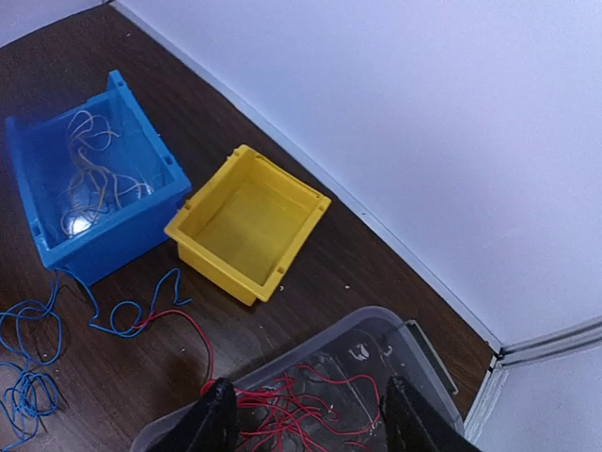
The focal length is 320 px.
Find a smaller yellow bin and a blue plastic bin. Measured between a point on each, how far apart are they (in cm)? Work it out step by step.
Smaller yellow bin: at (241, 231), depth ~ 39.0 cm
Blue plastic bin: at (97, 256), depth ~ 26.5 cm
Offset across the image ~ 12.6 cm
Depth offset = 39.0 - 26.5 = 12.5 cm
Total distance = sqrt(offset across the image**2 + depth offset**2) = sqrt(12.6**2 + 12.5**2) = 17.7 cm
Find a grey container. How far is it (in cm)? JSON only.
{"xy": [372, 343], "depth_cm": 27.8}
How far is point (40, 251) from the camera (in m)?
0.199
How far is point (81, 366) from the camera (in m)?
0.257
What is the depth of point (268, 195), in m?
0.425
